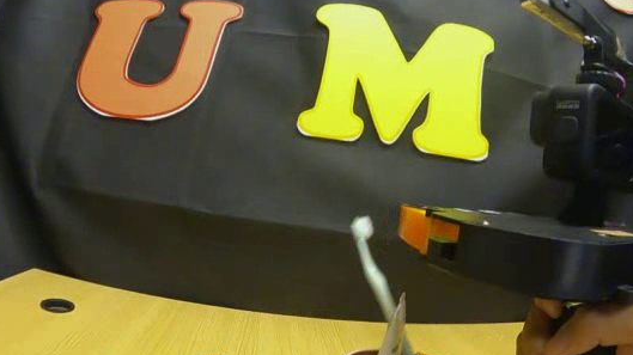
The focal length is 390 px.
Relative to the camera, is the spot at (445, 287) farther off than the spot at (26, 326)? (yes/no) Yes
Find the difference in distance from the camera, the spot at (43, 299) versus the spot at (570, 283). About 338 mm further away.
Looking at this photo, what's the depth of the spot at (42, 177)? It's roughly 567 mm from the lens.
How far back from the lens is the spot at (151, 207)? The camera is 595 mm from the spot at (151, 207).
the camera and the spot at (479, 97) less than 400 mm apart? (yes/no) No
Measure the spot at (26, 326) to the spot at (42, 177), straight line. Straight line: 336 mm.
